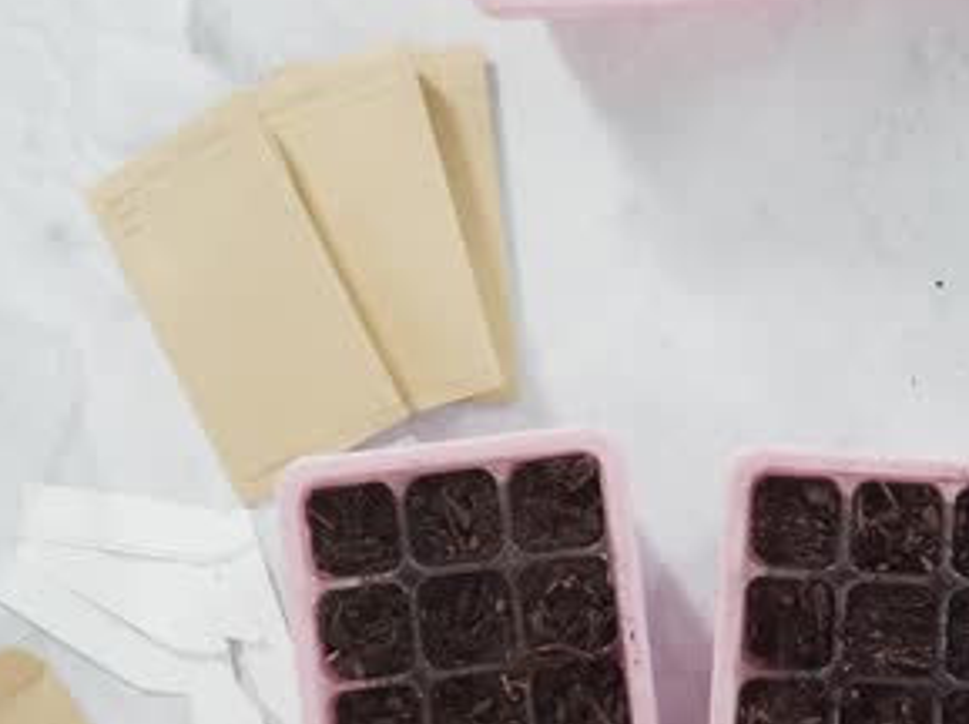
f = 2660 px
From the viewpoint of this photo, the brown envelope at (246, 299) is 103.7cm away.
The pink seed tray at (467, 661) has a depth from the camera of 98.0cm.
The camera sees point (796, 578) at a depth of 97.4cm.
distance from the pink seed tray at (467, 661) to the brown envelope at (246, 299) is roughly 17.6cm
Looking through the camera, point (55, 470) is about 105.4cm away.
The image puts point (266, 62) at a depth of 104.1cm.
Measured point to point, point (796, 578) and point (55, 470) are 30.8cm apart.
